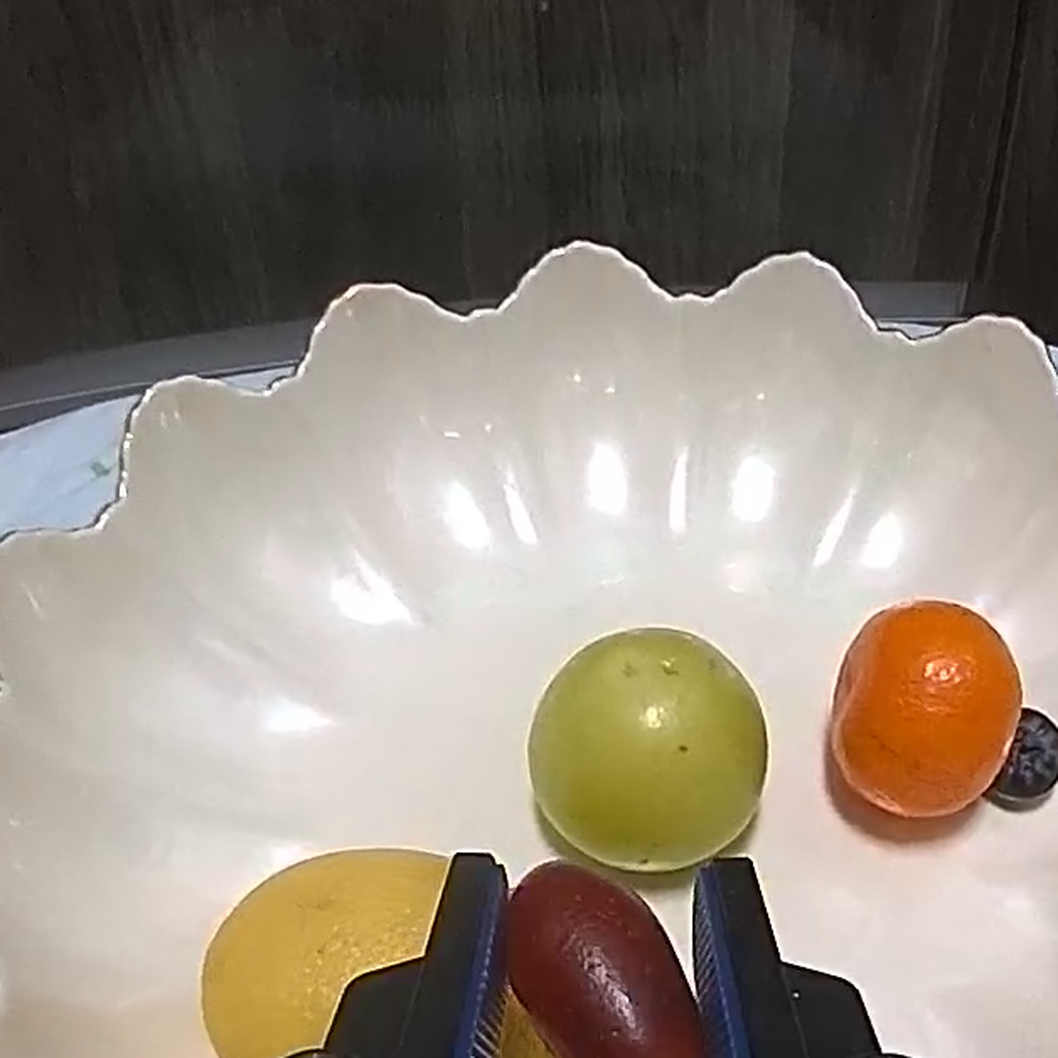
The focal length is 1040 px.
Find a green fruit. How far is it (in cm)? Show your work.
Location: (644, 738)
Endpoints: (647, 629), (647, 871)
Size in pixels = 871 - 629 = 242 px
Real size ≈ 4.7 cm
Depth = focal length × real size / size in pixels = 1040 × 4.7 / 242 = 20.2 cm
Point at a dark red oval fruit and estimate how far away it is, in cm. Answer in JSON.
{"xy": [597, 981], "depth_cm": 10.7}
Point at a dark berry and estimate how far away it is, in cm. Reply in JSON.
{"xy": [1036, 753], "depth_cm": 21.4}
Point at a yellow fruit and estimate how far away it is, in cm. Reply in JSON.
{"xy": [344, 912], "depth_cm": 14.8}
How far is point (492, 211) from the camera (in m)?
0.464
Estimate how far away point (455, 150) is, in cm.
44.0
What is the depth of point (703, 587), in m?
0.273
